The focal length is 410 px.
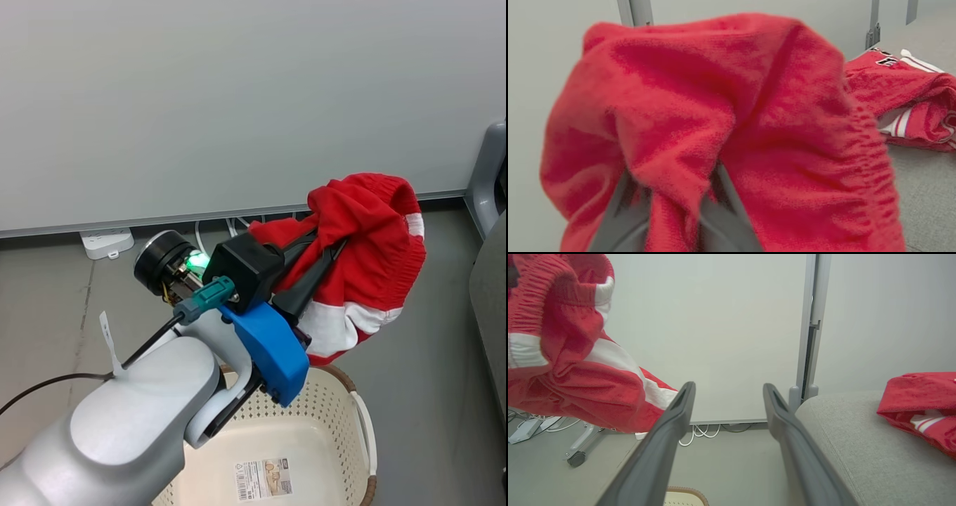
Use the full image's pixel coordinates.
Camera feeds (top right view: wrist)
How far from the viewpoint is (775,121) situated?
9.5 cm

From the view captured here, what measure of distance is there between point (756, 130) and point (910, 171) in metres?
0.458

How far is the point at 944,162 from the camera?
50.8 centimetres

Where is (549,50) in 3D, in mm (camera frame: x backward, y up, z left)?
(-593, 116, 280)

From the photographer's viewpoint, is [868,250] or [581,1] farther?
[581,1]

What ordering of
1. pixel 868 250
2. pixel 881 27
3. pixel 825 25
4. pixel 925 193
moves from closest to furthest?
1. pixel 868 250
2. pixel 925 193
3. pixel 825 25
4. pixel 881 27

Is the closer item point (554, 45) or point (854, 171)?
point (854, 171)

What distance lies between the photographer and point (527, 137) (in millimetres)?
593

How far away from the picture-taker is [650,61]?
0.088 metres

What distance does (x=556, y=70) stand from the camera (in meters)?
0.611

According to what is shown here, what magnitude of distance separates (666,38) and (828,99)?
0.040 m

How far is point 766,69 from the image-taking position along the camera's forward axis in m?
0.092

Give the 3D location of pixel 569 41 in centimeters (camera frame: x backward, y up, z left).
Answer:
(-61.6, 13.5, 25.9)

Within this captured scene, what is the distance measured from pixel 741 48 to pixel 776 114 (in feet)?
0.058

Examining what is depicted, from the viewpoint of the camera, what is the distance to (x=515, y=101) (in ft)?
1.862

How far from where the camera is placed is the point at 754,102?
0.094 metres

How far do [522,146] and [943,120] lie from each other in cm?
57.7

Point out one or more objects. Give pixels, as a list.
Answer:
- cloth [733, 122]
